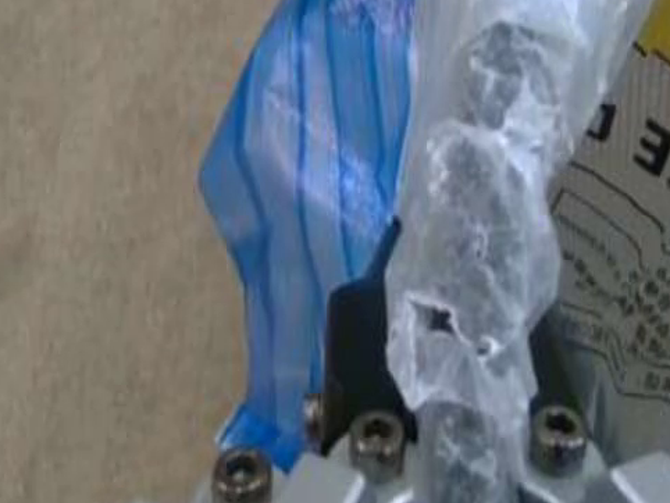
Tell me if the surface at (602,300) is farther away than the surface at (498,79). yes
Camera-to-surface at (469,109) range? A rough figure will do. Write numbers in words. eleven centimetres
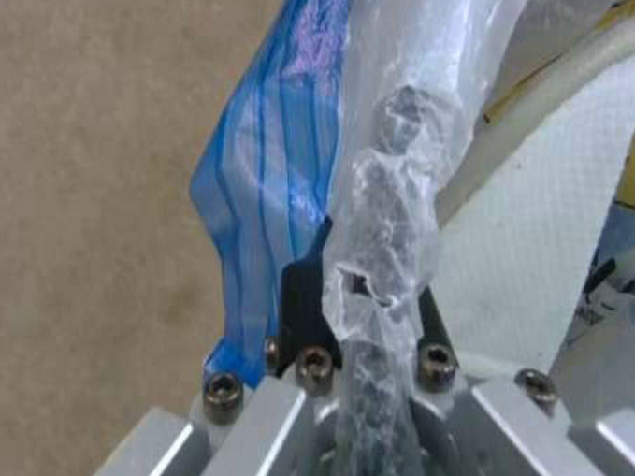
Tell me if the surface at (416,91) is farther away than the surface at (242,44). no
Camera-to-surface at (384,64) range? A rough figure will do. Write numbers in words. twelve centimetres
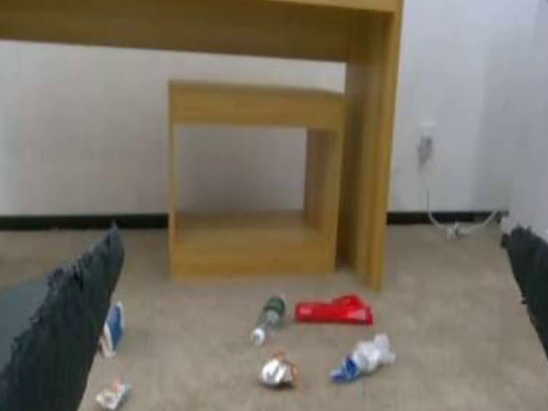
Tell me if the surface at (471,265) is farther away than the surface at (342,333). yes
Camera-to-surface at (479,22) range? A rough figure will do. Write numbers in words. two hundred eighteen centimetres
